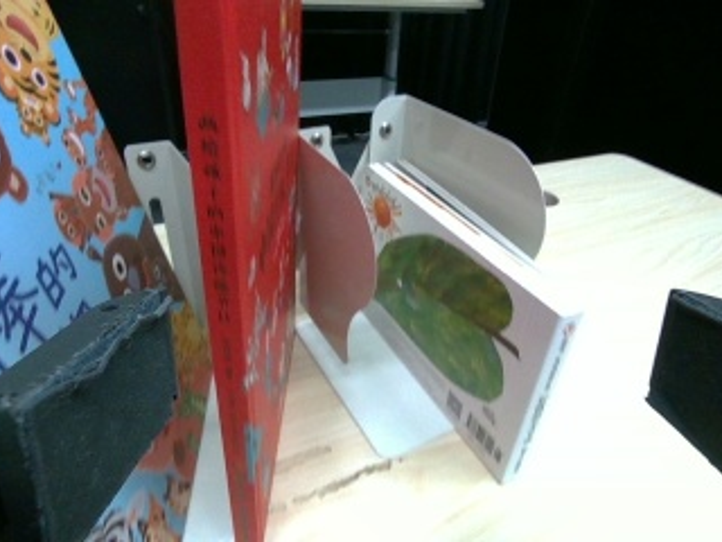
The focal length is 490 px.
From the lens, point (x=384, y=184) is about 31.5 cm away.
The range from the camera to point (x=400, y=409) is 32.0 cm.
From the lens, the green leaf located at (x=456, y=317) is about 27.8 cm away.
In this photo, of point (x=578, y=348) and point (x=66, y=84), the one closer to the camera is point (x=66, y=84).
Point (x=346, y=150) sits 256.4 cm from the camera.
